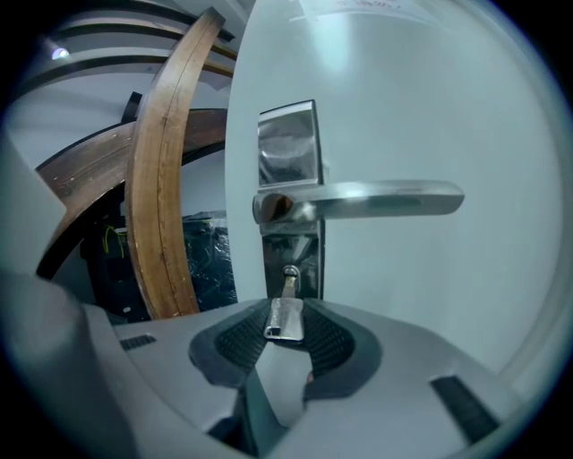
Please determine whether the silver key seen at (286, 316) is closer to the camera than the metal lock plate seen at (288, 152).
yep

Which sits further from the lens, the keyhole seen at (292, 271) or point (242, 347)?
the keyhole seen at (292, 271)

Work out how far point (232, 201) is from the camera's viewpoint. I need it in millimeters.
164 mm

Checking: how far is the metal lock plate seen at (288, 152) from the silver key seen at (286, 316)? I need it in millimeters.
149 mm

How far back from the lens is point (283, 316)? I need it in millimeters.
95 mm

